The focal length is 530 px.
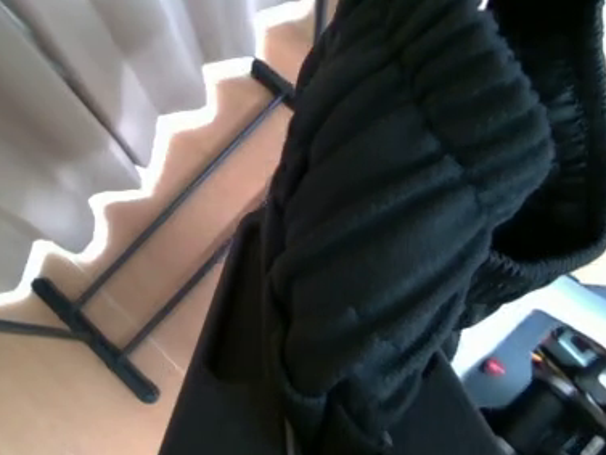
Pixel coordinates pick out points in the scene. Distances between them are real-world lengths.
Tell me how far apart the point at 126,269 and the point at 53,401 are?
35.8 cm

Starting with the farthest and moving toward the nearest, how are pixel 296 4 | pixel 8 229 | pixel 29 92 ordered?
pixel 296 4 > pixel 8 229 > pixel 29 92

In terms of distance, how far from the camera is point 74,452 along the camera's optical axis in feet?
3.864

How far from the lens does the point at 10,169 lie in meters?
0.936

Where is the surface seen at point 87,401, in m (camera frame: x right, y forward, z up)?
(-0.515, 1.206, -0.415)

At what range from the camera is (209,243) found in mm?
1293

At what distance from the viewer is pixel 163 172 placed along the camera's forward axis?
4.371 feet

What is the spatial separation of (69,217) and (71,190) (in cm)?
6.5

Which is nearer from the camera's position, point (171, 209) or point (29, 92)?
point (29, 92)

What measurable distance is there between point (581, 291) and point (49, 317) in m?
1.160

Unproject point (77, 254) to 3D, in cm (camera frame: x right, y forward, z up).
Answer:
(-56.5, 127.8, -6.8)

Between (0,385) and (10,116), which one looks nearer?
(10,116)

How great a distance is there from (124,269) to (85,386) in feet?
0.970

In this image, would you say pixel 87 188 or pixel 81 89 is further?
pixel 87 188

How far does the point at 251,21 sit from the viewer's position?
1.243 meters

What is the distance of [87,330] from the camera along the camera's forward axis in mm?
1216

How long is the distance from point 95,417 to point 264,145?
78.2 centimetres

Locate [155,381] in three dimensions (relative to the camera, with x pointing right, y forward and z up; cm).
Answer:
(-35.2, 121.6, -36.6)

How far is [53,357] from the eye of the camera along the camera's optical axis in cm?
122.9

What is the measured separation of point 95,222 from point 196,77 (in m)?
0.441

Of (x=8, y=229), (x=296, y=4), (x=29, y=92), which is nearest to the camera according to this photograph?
(x=29, y=92)

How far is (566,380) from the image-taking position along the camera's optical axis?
1024mm

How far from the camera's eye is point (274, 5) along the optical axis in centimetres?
139.3
